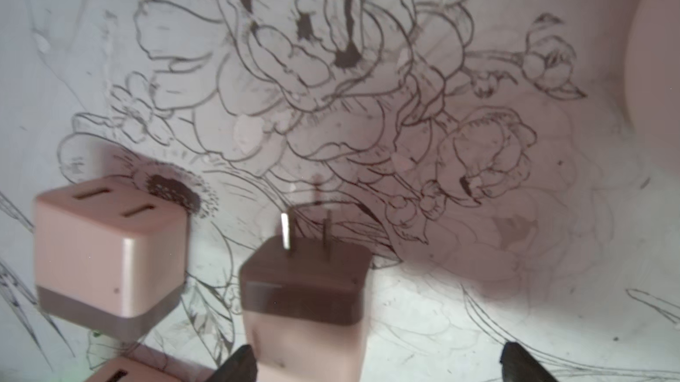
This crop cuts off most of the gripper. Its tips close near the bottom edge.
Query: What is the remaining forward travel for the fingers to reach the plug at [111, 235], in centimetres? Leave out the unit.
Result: 1.7
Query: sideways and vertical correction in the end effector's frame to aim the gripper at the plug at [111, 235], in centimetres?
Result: left: 8.8 / up: 3.4
